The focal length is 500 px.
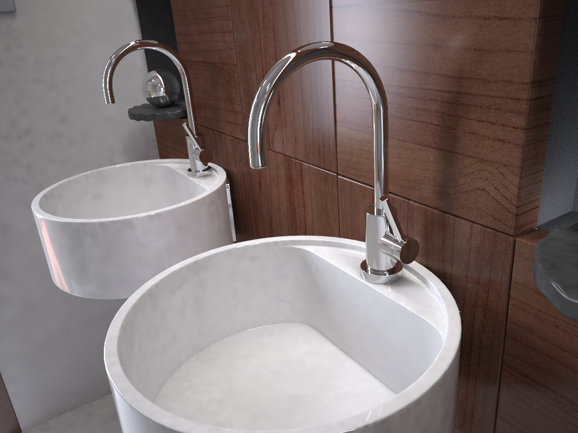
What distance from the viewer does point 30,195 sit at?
56.6 inches

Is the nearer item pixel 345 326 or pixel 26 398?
pixel 345 326

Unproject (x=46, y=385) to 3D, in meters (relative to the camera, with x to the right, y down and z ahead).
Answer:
(-0.79, 0.55, 1.62)

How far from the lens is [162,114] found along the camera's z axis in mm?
1313

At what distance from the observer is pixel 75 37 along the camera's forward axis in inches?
54.5

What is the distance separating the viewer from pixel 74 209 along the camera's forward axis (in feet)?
3.97

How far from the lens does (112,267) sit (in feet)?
3.14

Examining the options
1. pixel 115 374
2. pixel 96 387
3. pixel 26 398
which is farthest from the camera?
pixel 96 387

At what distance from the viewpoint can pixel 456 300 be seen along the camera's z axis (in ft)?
2.11

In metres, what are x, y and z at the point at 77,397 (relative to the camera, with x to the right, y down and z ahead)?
(-0.72, 0.61, 1.69)

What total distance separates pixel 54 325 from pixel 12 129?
0.62 metres

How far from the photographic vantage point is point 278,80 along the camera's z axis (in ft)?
1.66

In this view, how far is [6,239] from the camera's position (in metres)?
1.44

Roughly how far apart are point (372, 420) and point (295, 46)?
0.58 meters

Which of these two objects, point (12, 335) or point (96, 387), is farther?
point (96, 387)

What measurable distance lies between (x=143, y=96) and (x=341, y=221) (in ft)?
3.15

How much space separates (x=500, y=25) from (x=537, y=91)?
0.24 feet

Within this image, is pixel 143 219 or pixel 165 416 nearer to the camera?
pixel 165 416

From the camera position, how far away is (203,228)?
1018 millimetres

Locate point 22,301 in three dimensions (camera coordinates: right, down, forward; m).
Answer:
(-0.80, 0.26, 1.51)

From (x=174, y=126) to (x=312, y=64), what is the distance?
2.38 ft

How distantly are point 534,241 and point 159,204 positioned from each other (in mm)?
1006

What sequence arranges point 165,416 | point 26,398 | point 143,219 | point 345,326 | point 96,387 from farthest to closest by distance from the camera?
point 96,387 > point 26,398 > point 143,219 > point 345,326 > point 165,416
